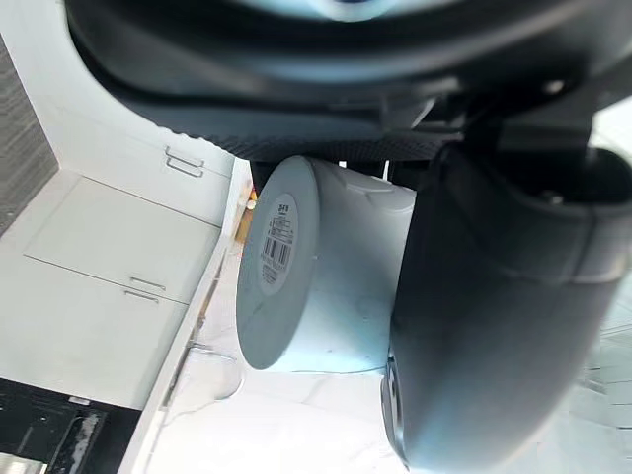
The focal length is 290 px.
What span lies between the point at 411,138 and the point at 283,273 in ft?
0.156

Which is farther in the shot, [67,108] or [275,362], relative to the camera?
[67,108]

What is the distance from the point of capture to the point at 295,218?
0.082 meters

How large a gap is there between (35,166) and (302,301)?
1738mm

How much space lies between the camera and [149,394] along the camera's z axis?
3.562ft

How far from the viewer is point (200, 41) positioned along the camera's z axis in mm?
45

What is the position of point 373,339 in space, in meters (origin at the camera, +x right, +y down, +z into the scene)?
(0.011, 0.023, 0.076)

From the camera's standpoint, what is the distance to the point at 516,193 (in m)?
0.043

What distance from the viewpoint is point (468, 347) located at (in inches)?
2.07

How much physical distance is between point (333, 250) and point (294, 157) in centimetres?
3.5

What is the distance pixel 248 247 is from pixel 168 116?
0.173ft

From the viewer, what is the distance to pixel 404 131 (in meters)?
0.066

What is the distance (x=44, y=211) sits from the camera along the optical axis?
3.845 feet

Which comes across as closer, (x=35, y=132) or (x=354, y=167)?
(x=354, y=167)

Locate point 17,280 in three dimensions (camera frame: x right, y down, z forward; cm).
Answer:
(-114.0, 10.7, 106.0)

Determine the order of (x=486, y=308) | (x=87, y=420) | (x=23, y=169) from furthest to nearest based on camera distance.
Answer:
(x=23, y=169), (x=87, y=420), (x=486, y=308)

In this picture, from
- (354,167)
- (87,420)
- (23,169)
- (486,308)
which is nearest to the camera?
(486,308)

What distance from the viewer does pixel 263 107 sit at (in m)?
0.056

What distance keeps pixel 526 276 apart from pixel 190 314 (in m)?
1.366

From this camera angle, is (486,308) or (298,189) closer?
(486,308)

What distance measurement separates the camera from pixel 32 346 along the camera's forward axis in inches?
39.90

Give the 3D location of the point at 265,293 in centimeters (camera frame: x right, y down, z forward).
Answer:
(-1.9, 1.3, 8.9)
